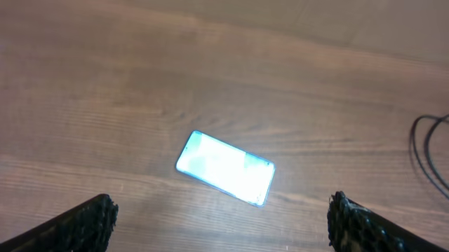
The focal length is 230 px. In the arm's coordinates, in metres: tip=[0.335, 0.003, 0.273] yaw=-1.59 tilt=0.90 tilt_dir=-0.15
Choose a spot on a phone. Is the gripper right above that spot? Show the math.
Phone: at (236, 171)
Where the gripper would land: (193, 225)
Error right in the picture ~ 0.065 m
Error up in the picture ~ 0.082 m
Picture right, in the arm's axes = (cos(yaw), sin(yaw)) = (cos(-1.59), sin(-1.59)) = (-0.019, -1.000)
Picture up, in the arm's axes = (-sin(yaw), cos(yaw)) = (1.000, -0.019)
Move = error right * picture right + error up * picture up = 0.065 * (-0.019, -1.000) + 0.082 * (1.000, -0.019) = (0.081, -0.067) m
Target = tip + move = (0.335, 0.003) + (0.081, -0.067) = (0.416, -0.064) m
Distance to move = sqrt(0.081**2 + (-0.067)**2) = 0.105 m
Lined up (within 0.02 m)? 0.105 >= 0.02, so no
